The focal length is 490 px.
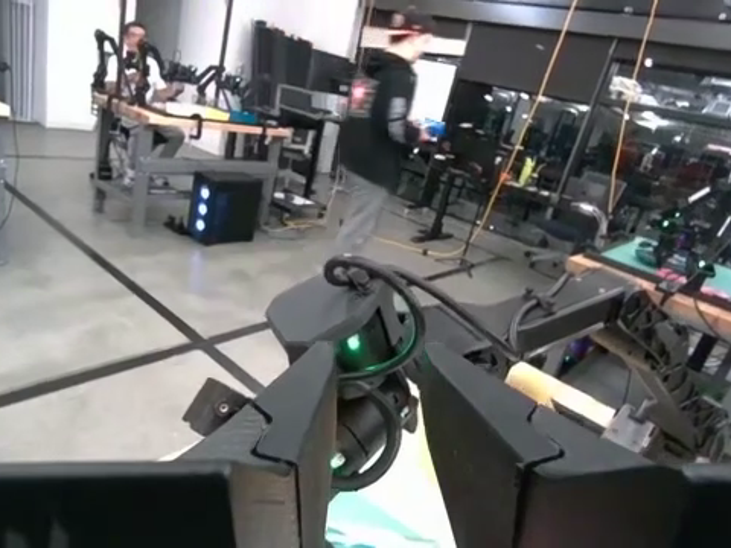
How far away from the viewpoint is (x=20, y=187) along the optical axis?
11.976 ft

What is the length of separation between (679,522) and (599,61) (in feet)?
17.536

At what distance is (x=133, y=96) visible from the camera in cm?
321.9

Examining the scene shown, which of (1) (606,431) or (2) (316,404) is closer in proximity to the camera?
(2) (316,404)

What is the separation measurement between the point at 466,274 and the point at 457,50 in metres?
2.595

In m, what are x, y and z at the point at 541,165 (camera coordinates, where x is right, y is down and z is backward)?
(1.485, -0.924, -4.303)

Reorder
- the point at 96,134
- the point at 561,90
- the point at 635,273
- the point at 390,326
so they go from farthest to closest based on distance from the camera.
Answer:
the point at 561,90
the point at 96,134
the point at 635,273
the point at 390,326

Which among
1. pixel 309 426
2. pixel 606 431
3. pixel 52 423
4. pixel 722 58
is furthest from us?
pixel 722 58

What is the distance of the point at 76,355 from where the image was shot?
2.007m

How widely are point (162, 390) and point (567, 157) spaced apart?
404.4cm

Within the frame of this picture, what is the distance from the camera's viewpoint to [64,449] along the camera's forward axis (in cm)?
154.1

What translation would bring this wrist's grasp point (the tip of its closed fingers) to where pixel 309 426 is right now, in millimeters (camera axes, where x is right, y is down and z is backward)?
(-10, 1, 43)

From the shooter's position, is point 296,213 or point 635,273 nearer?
point 635,273

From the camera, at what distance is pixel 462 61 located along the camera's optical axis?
17.188 ft

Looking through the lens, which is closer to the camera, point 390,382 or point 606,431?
point 390,382

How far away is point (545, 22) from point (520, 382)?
4900 mm

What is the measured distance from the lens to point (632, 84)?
14.759 ft

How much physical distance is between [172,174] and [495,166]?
257.8 centimetres

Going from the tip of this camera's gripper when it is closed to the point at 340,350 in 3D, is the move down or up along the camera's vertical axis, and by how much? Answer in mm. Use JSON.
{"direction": "down", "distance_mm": 26}

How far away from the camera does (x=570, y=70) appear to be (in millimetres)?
4695

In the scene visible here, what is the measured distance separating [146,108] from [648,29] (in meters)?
4.099

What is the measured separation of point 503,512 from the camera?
6.7 centimetres

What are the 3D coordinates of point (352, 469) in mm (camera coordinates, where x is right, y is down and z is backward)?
(-9, 129, -322)

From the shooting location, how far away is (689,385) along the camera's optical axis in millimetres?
588

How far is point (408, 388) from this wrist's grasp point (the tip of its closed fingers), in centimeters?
24.5

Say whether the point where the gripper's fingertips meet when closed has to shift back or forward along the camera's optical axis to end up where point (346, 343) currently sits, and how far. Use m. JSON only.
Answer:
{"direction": "forward", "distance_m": 0.187}

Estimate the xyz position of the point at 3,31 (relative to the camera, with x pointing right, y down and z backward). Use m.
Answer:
(-3.501, -2.353, -4.527)
